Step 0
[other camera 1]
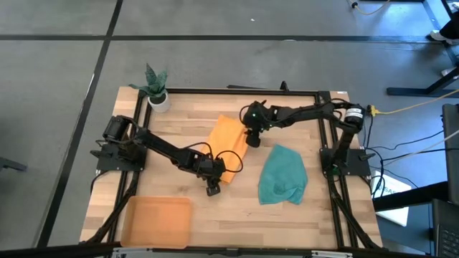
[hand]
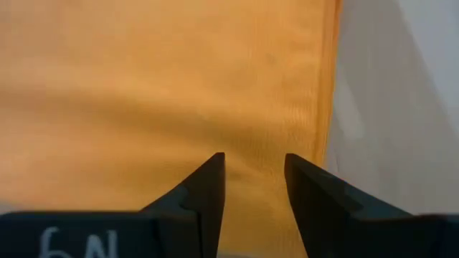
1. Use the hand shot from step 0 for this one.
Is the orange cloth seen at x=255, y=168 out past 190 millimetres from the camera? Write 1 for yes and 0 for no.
0
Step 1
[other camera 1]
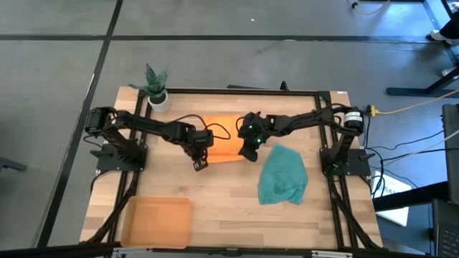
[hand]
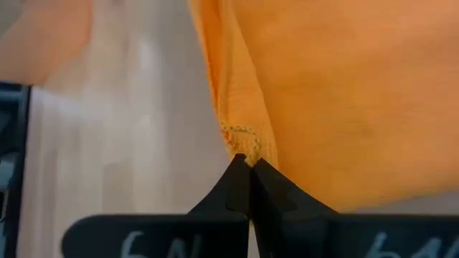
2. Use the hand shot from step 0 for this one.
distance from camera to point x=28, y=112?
130 millimetres
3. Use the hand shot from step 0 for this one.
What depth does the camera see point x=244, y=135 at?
125 millimetres
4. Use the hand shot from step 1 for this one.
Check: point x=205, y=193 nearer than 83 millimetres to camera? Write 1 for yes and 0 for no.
0
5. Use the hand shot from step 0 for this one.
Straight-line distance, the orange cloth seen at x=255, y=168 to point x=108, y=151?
80 millimetres
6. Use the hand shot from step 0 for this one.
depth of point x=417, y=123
128 millimetres
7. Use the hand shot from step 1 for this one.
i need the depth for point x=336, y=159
120 millimetres
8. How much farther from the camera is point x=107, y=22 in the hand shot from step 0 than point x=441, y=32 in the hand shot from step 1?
30 millimetres
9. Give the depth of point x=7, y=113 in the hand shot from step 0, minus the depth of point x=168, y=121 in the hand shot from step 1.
-64 millimetres
